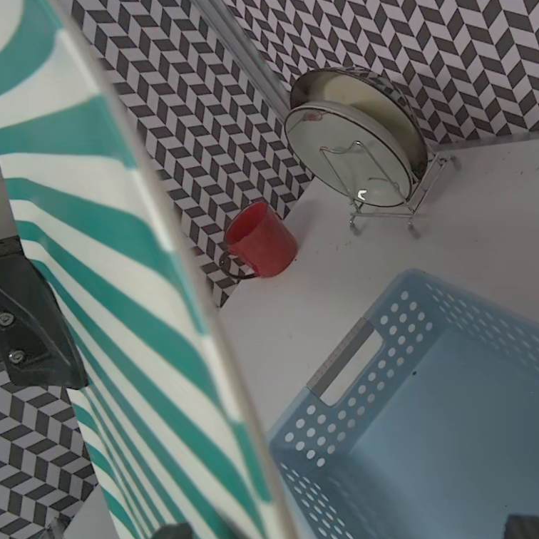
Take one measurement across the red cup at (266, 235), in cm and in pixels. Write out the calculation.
True size ≈ 7.7 cm
Edge pixels: (242, 261), (281, 221)
Size in pixels = √((281 - 242)² + (261 - 221)²) = 56 px
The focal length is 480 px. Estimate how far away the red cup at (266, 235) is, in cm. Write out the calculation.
Depth = focal length · true size / size in pixels = 480 · 7.7 / 56 = 66.0 cm
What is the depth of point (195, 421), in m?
0.090
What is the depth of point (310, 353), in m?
0.558
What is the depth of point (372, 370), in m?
0.458
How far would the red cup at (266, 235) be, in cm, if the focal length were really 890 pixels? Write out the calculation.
Depth = focal length · true size / size in pixels = 890 · 7.7 / 56 = 122.4 cm
